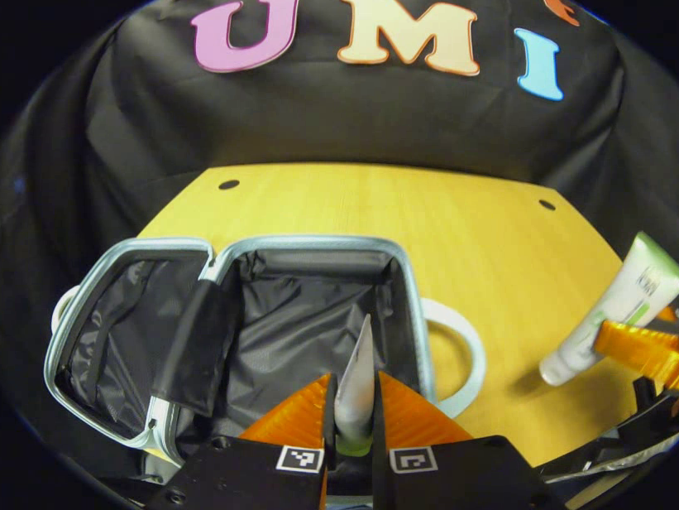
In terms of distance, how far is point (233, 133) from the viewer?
23.87 inches

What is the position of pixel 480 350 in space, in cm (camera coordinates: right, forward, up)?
(14.0, 22.1, -10.8)

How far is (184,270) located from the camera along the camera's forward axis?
1.061 feet

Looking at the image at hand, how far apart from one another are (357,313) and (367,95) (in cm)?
55.2

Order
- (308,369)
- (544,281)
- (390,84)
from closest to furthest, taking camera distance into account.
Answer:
(308,369)
(544,281)
(390,84)

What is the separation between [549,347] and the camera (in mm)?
256

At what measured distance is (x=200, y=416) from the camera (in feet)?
0.642

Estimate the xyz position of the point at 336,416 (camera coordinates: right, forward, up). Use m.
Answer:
(-0.003, 0.091, -0.076)

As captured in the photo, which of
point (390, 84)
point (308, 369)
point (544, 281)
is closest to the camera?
point (308, 369)

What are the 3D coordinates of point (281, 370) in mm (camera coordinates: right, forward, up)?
(-63, 249, -136)

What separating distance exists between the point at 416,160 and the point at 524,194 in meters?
0.329

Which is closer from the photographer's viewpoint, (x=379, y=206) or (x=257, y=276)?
(x=257, y=276)

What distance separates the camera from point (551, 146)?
0.534 metres

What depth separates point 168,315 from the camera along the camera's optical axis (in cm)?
27.1

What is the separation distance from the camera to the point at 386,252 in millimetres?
310

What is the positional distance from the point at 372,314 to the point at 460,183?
0.506 metres

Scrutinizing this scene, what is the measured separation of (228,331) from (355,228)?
11.45 inches

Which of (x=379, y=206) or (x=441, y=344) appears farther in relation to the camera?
(x=379, y=206)

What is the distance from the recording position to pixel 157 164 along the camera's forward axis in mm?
644

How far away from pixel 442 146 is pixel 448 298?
0.489 m

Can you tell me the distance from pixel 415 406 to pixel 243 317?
10.02 inches

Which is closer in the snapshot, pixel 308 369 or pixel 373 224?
pixel 308 369

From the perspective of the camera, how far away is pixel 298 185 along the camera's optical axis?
0.596 metres
